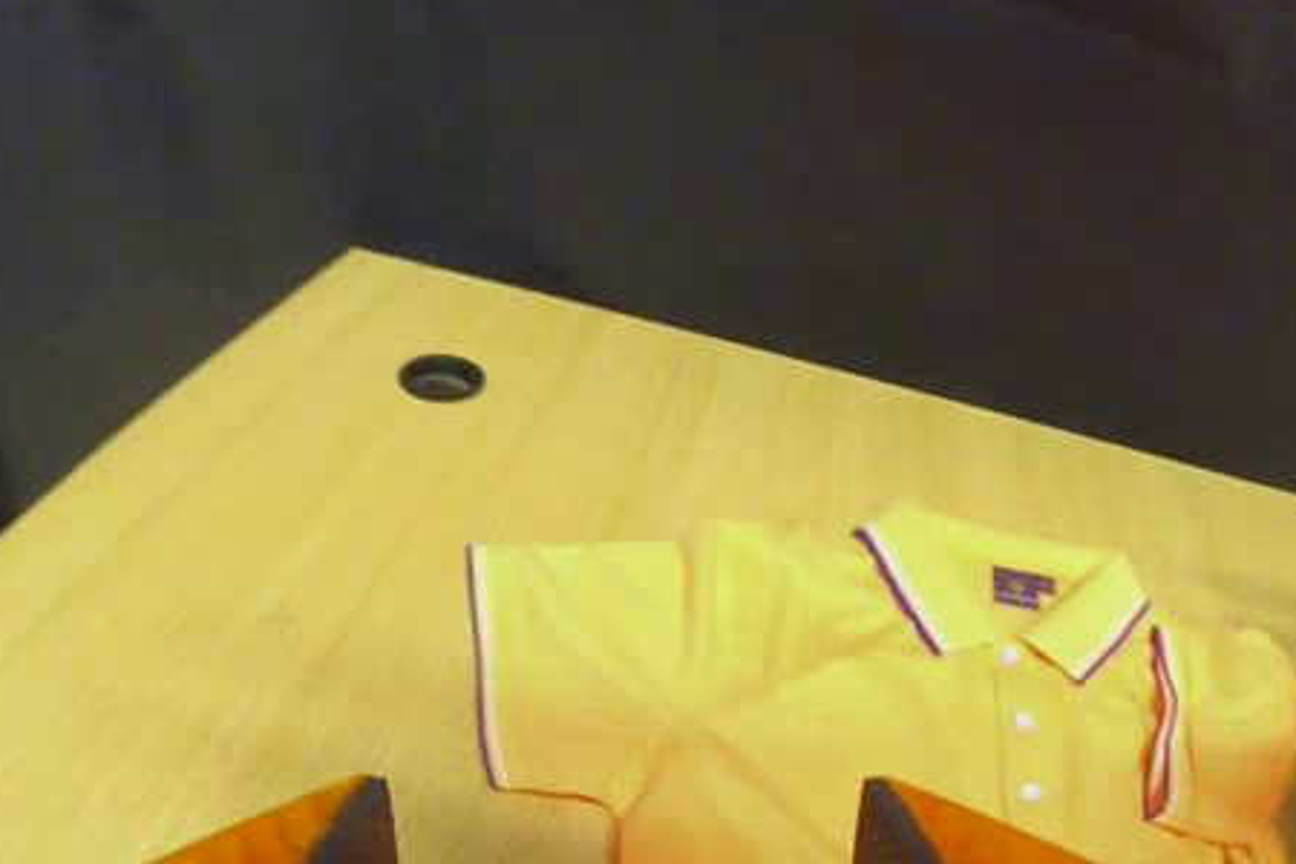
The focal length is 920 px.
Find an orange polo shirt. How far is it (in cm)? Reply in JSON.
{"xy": [732, 672], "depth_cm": 42.0}
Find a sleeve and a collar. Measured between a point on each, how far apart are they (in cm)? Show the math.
Sleeve: at (580, 606), depth ≈ 44.5 cm
Collar: at (989, 586), depth ≈ 49.3 cm
Difference in the image plane ≈ 23.4 cm
Depth difference = 49.3 - 44.5 = 4.8 cm
Distance = sqrt(difference in the image plane^2 + depth difference^2) = sqrt(23.4^2 + 4.8^2) = 23.9 cm
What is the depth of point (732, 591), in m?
0.471
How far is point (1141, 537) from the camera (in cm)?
56.3
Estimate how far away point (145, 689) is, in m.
0.356
